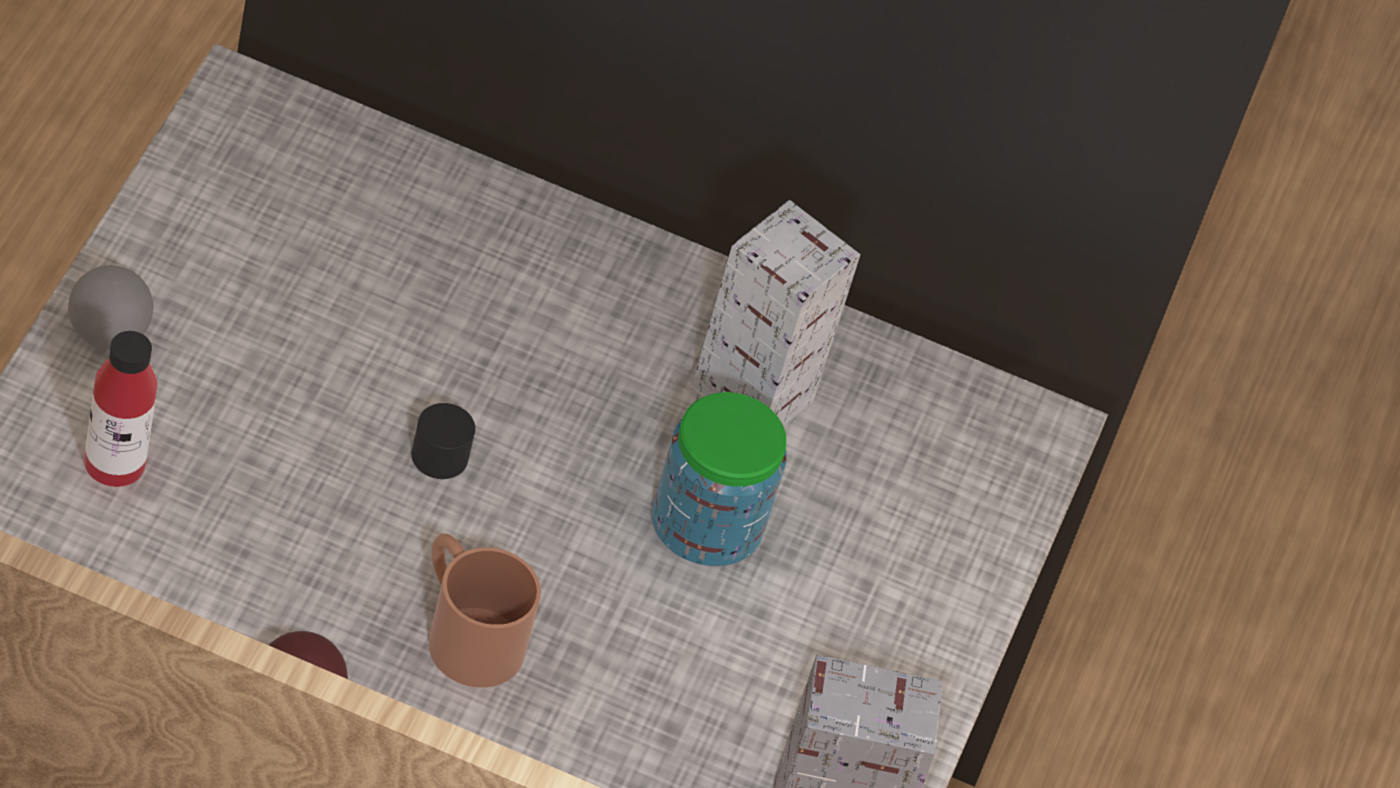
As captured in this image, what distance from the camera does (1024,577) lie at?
372.1 cm

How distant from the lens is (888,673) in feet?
11.28

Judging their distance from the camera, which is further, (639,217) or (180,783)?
(639,217)

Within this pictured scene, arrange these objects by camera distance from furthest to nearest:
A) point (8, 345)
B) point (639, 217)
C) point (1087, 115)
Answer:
point (8, 345)
point (639, 217)
point (1087, 115)

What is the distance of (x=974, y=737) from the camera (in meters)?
4.34

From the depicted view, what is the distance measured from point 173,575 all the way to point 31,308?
1.01 metres

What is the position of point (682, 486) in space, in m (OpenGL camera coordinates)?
(-0.013, -0.069, -3.614)

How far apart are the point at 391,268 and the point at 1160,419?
3.750 feet

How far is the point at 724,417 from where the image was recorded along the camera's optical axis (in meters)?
3.62

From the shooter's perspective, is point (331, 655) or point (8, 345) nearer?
point (331, 655)

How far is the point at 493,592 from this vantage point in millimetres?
3589

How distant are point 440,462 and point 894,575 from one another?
0.36 m

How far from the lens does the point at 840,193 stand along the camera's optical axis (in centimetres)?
390.9

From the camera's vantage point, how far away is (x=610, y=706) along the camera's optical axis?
140.81 inches

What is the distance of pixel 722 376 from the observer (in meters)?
3.73

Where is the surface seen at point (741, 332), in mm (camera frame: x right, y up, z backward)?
(31, 47, -3686)

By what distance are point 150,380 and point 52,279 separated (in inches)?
41.08
